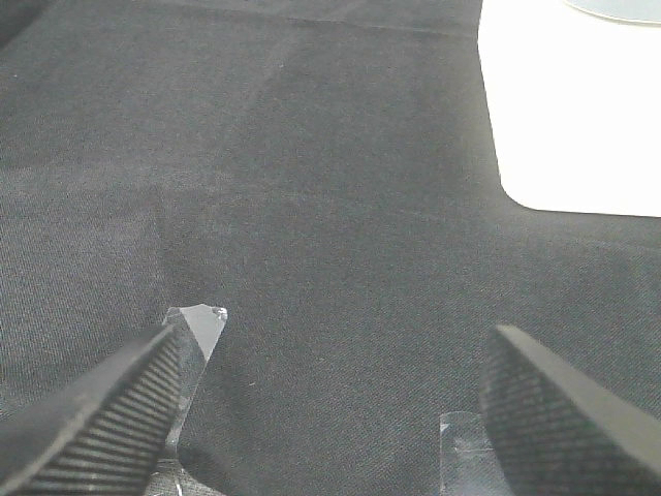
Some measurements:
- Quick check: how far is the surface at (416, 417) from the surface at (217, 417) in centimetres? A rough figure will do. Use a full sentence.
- The estimated distance from the surface at (217, 417) to the surface at (416, 417) is 14 centimeters.
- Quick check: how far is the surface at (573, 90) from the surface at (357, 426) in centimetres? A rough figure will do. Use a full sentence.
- The estimated distance from the surface at (357, 426) to the surface at (573, 90) is 29 centimeters.
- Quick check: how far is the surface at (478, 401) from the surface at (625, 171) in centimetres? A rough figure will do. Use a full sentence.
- The estimated distance from the surface at (625, 171) to the surface at (478, 401) is 23 centimeters.
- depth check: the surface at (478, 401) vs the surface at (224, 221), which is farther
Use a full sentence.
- Of the surface at (478, 401) and the surface at (224, 221), the one sitting further away is the surface at (224, 221).
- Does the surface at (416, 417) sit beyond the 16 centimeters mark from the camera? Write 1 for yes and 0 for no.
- 1
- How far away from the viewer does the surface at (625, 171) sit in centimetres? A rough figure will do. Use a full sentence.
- The range from the camera to the surface at (625, 171) is 43 centimeters.
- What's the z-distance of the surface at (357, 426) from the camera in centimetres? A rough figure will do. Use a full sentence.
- The z-distance from the camera to the surface at (357, 426) is 35 centimeters.
